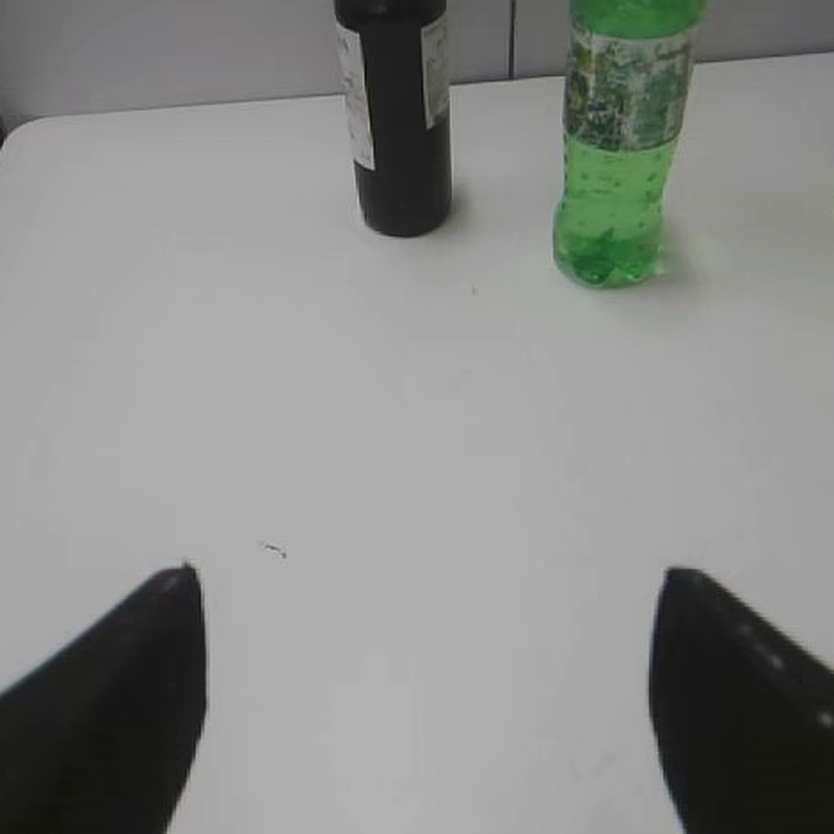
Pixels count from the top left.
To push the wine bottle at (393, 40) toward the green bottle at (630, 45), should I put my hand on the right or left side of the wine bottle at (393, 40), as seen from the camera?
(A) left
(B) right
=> (A)
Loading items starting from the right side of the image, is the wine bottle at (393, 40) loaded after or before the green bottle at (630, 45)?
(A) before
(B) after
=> (B)
